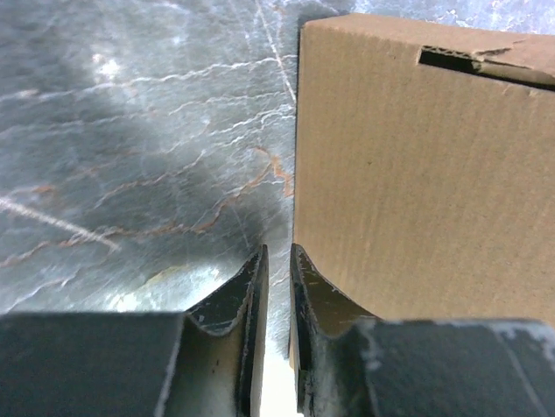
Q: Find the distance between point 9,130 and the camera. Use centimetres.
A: 7.4 centimetres.
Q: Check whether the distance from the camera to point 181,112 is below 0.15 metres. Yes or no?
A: Yes.
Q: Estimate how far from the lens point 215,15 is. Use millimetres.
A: 91 millimetres.
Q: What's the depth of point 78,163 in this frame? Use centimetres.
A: 8.6 centimetres.
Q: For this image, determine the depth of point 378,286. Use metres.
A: 0.126 metres.
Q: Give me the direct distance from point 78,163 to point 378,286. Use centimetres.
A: 10.4 centimetres.
